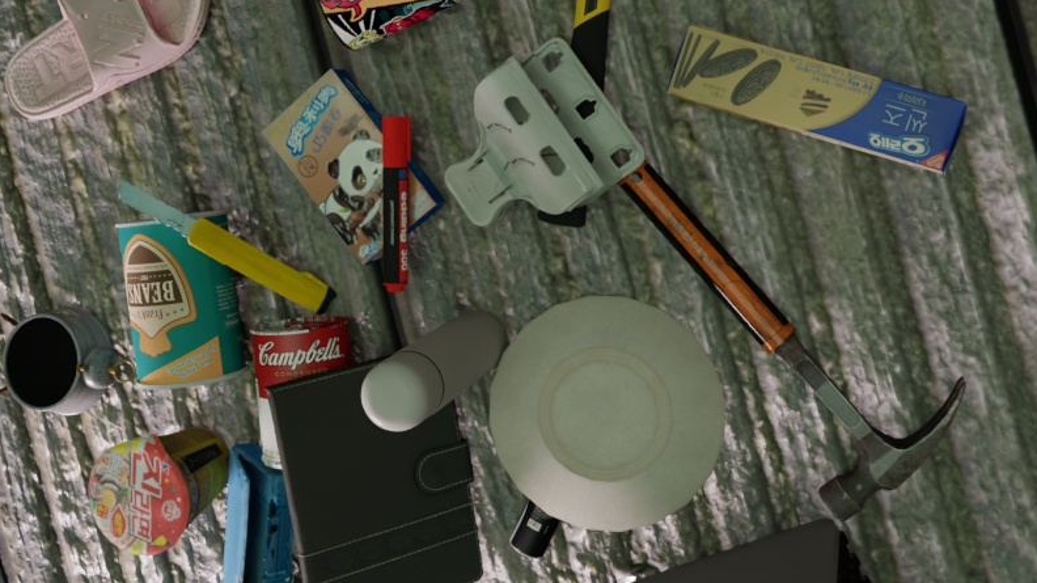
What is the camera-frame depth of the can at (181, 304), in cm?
106.7
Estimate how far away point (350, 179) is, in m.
1.021
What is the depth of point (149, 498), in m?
1.028
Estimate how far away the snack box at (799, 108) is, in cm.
89.7
